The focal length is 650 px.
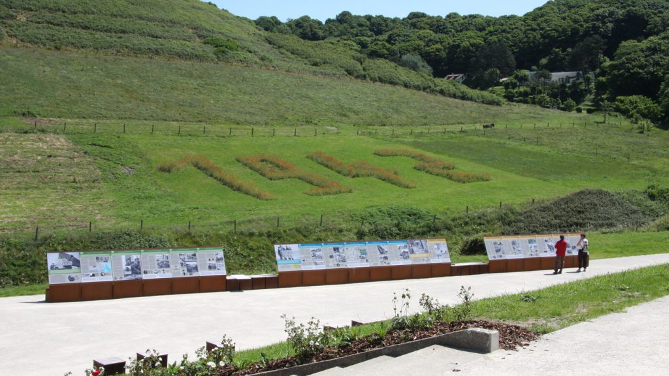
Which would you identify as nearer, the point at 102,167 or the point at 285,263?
the point at 285,263

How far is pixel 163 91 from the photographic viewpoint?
7750 centimetres

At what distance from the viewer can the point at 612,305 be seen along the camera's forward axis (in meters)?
14.8

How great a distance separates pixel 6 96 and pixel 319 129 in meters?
30.8

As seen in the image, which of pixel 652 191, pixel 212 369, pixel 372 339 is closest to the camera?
pixel 212 369

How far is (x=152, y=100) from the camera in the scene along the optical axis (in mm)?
72000

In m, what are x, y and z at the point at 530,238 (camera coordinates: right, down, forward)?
(8.74, 2.26, 29.17)

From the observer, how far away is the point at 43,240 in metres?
26.6

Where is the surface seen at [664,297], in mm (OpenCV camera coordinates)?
(8014, 2671, 15852)

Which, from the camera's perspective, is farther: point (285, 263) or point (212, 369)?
point (285, 263)

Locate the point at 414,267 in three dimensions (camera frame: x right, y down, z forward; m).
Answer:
(3.18, 3.15, 25.92)

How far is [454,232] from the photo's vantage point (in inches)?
1471

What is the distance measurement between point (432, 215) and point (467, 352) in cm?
2781

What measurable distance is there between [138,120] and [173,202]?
26.6 meters

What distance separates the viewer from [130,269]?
20.3 metres

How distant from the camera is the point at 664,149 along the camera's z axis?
73062 millimetres

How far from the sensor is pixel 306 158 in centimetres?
5500

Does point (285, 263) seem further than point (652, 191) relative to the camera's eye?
No

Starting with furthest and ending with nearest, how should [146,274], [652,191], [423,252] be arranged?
[652,191], [423,252], [146,274]

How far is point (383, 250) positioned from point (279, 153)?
30.7 meters

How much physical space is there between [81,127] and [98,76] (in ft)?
81.8

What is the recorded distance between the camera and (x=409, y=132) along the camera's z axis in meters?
75.8

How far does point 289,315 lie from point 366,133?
55.4 m
